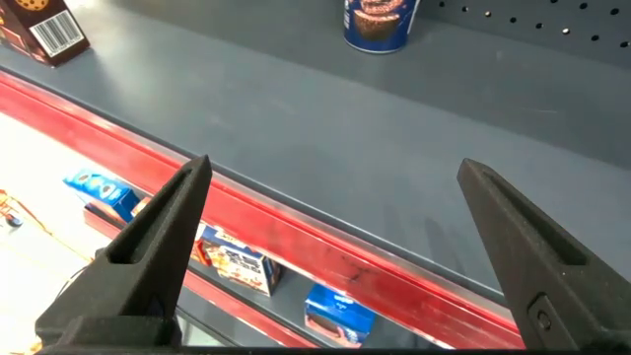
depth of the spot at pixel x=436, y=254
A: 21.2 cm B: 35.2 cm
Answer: A
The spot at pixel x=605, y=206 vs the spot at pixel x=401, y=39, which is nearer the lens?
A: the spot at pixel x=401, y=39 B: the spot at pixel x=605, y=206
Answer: B
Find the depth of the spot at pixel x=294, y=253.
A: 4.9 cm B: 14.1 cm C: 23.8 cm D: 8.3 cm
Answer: C
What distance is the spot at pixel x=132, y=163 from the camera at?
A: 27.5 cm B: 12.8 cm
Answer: A
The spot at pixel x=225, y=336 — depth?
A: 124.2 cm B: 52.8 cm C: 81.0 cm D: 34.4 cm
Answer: C
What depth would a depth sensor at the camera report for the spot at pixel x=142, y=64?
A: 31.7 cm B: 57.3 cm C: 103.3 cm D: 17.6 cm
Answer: A
